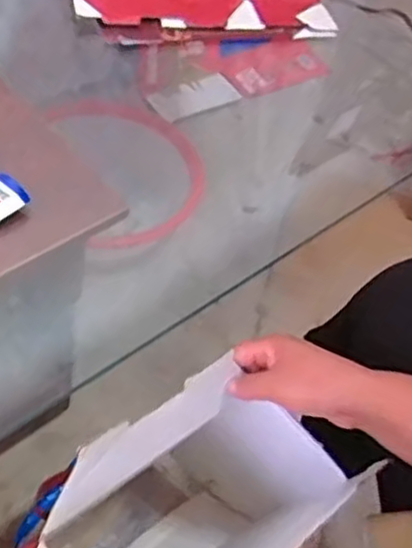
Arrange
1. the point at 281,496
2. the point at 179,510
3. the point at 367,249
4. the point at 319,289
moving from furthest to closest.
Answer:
the point at 367,249
the point at 319,289
the point at 179,510
the point at 281,496

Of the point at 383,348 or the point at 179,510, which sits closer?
the point at 383,348

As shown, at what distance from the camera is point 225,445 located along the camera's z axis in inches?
32.95

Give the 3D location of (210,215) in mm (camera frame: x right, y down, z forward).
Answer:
(6, -116, 1355)

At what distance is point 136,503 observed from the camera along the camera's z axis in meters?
0.867

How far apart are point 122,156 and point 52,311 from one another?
0.412 m

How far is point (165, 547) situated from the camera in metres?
0.829

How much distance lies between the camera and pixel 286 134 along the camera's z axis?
5.494 ft

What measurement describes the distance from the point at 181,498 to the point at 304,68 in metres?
1.086

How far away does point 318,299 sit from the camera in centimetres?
125.8

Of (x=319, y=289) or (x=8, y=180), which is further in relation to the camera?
(x=319, y=289)

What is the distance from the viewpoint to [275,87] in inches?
63.98

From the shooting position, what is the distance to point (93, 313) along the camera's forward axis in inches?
41.87

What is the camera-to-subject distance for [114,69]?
1.455 metres

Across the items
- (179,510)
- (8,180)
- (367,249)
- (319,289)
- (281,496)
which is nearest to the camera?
(8,180)

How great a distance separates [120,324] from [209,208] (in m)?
0.358

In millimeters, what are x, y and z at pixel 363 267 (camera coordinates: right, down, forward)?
(300, -19, 1411)

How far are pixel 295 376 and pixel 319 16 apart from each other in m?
0.577

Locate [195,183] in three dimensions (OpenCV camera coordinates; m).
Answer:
(-0.022, -0.179, 1.353)

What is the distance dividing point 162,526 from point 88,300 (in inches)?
14.21

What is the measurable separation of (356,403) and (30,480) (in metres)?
0.578

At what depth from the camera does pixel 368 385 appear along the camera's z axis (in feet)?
1.974
